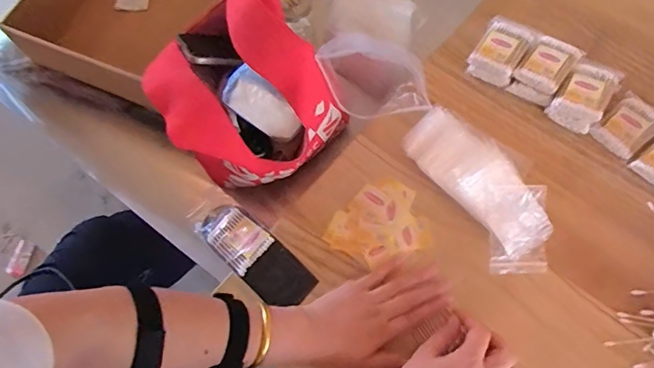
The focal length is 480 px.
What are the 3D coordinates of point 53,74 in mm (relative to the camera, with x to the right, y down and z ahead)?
(-432, -173, 752)

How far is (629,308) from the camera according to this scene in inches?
20.82

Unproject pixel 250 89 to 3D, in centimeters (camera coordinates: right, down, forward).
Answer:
(-8.4, -10.5, 52.4)

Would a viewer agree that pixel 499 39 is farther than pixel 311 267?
Yes

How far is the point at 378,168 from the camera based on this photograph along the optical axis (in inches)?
24.03

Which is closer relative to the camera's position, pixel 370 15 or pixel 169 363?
pixel 169 363

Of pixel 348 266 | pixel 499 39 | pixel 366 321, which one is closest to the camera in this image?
pixel 366 321

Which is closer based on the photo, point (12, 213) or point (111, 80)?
point (111, 80)

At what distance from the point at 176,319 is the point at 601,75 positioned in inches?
22.75

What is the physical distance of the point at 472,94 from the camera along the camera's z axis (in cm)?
64.8

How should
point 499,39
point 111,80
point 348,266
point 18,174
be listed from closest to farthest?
point 348,266 < point 499,39 < point 111,80 < point 18,174

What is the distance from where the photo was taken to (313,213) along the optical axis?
60.3 centimetres

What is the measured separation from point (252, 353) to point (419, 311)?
19.6 cm

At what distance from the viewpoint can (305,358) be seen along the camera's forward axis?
1.552 ft

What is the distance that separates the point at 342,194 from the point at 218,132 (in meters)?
0.177

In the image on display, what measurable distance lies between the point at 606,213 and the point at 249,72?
457 mm

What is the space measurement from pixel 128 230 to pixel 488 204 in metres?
0.481

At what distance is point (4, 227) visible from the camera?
1257 millimetres

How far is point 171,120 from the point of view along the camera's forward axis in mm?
495

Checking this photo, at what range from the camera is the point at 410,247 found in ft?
1.882

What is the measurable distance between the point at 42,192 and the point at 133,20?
0.667 meters

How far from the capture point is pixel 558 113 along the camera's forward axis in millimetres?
607

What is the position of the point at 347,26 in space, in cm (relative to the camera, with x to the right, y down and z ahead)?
(2.9, -22.5, 67.9)
